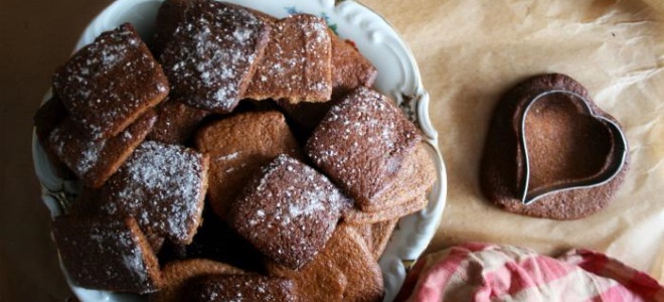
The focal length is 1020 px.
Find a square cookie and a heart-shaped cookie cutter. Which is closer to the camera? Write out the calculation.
Square cookie: pixel (362, 144), depth: about 53.4 cm
Heart-shaped cookie cutter: pixel (583, 182), depth: about 61.5 cm
Depths: 53.4 < 61.5
Answer: square cookie
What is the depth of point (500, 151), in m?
0.616
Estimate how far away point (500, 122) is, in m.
0.617
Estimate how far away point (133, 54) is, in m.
0.513
